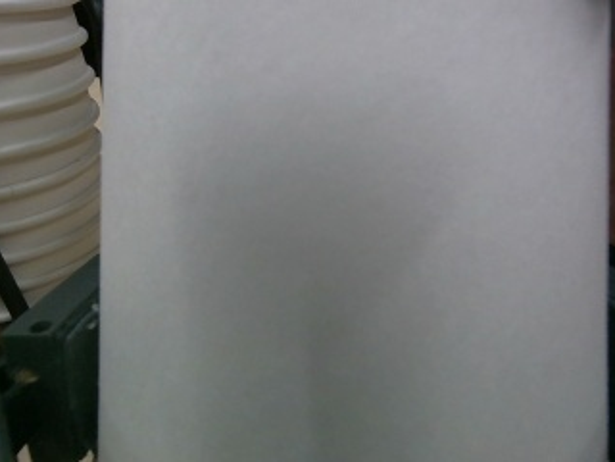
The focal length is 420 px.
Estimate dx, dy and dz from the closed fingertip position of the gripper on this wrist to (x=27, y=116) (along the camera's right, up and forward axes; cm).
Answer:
(-9.9, 4.6, 2.1)

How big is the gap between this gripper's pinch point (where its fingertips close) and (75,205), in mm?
109

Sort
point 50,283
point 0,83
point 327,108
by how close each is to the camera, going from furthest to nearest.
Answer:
point 50,283 > point 0,83 > point 327,108

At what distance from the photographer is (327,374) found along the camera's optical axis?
0.175 ft

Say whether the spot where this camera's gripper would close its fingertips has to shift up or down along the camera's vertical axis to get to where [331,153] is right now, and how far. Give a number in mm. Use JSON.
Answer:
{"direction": "up", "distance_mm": 16}

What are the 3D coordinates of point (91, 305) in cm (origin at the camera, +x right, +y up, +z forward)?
(-3.8, -1.3, 7.1)

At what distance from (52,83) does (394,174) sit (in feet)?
0.464

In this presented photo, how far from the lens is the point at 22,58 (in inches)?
4.96

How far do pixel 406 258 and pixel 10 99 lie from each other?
14.0 cm

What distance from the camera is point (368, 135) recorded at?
0.046 meters

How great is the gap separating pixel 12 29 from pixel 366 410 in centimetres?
14.6

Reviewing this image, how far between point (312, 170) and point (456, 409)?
0.113 feet

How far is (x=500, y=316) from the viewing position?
0.051m

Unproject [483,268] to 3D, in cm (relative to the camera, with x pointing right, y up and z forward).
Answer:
(2.1, -0.4, 4.9)

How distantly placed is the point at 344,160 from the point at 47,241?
0.491 feet

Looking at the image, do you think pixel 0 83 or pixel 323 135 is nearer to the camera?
pixel 323 135

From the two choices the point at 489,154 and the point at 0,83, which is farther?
the point at 0,83

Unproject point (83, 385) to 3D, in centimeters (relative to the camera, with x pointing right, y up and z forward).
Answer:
(-3.7, -2.6, 6.8)

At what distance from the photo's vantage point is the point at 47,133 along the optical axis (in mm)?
142

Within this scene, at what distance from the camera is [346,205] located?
0.048 metres

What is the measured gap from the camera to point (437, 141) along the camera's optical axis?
4.6 cm

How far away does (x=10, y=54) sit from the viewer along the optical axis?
0.404 ft

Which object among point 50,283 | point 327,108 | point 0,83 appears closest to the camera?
point 327,108

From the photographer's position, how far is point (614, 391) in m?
0.067

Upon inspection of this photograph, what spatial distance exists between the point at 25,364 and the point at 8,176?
3.94 inches

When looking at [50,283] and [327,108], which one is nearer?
[327,108]

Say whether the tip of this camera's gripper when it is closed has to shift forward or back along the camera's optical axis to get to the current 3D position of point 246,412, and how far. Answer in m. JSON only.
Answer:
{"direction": "back", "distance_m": 0.059}
